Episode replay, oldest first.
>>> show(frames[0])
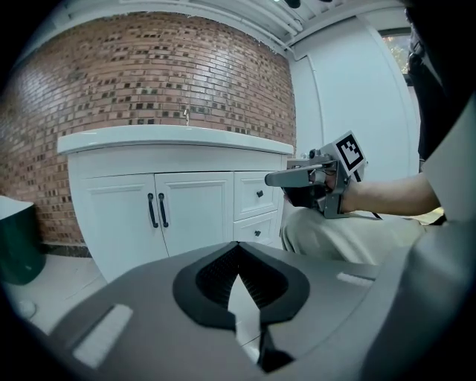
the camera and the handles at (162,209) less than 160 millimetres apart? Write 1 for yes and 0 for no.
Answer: 0
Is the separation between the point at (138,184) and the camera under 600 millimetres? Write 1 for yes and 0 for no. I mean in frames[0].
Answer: 1
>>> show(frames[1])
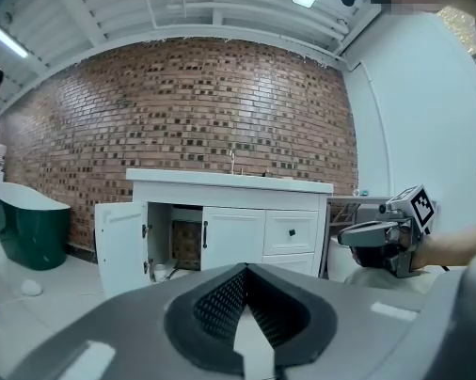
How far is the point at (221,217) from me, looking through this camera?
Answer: 634 millimetres
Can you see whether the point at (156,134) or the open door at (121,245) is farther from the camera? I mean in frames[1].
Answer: The point at (156,134)
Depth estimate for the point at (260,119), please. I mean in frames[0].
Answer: 1048 millimetres
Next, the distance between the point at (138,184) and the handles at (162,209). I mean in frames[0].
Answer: 117 millimetres
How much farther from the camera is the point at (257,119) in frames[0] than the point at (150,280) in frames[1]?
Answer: 428 millimetres
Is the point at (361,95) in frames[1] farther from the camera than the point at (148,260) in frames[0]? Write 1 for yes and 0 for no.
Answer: 1
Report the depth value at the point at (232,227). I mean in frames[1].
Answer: 637 millimetres
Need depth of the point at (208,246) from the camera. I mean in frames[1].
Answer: 620 millimetres
